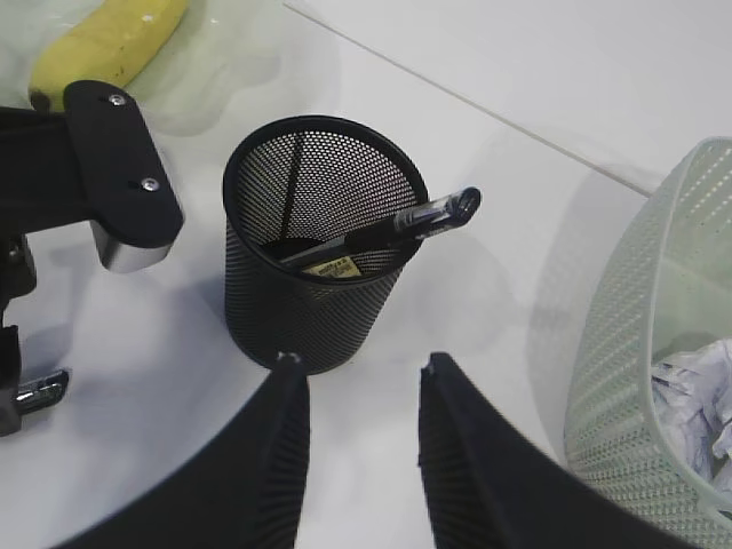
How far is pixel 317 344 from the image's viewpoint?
25.3 centimetres

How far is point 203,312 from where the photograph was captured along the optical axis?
0.293m

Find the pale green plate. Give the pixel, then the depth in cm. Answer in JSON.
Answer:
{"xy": [219, 69], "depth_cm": 38.4}

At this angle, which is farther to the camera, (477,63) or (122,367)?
(477,63)

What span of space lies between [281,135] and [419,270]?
5.16 inches

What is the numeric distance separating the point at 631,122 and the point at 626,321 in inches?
10.18

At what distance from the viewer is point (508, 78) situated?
0.454 metres

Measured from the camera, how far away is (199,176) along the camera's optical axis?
0.339m

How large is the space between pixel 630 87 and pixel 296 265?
36.0 cm

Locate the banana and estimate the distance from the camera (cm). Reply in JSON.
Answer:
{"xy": [109, 39], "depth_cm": 32.9}

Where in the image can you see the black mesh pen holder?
(309,240)

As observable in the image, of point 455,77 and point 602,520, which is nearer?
point 602,520

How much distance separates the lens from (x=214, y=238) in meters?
0.317

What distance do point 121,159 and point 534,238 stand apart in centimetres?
27.0

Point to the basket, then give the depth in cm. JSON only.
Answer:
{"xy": [635, 332], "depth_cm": 24.3}

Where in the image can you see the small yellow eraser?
(334, 269)

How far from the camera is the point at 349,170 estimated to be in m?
0.266

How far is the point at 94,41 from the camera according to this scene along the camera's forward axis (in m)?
0.322

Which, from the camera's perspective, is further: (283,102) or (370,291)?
(283,102)

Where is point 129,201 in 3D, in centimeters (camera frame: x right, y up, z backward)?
(-7.0, 1.5, -16.6)

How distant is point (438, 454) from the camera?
3.83 inches

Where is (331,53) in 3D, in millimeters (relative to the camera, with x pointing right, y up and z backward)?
(-28, 151, -426)
